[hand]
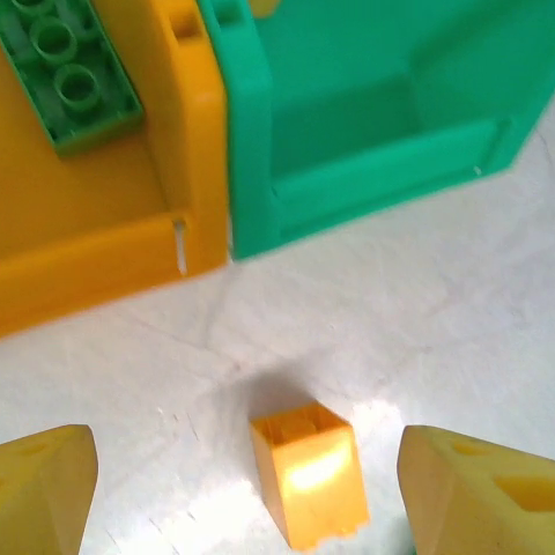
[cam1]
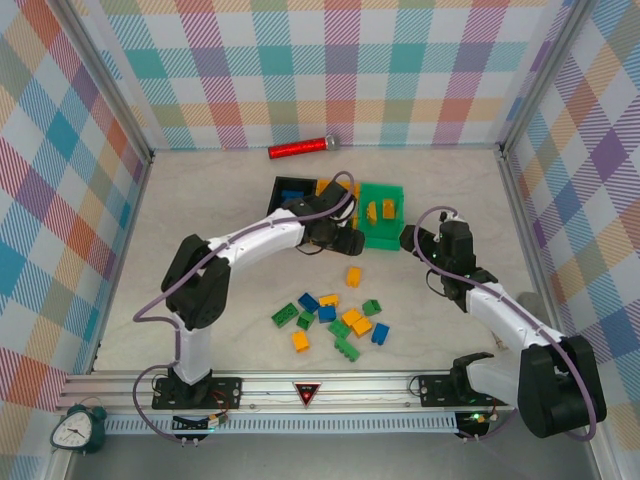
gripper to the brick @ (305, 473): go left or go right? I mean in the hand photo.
Relative to the gripper, the brick @ (305, 473) is on the right.
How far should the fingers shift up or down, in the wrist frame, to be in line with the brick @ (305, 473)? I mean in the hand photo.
The up/down move of the end effector in its own frame that lines it up with the brick @ (305, 473) is 2.4 inches down.
